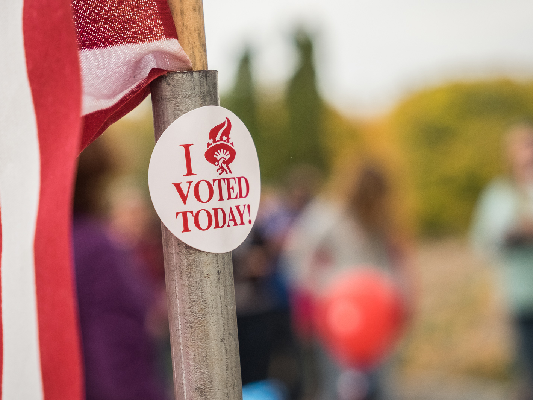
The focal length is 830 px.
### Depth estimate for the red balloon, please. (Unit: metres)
roughly 2.06 m

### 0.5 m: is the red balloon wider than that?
no

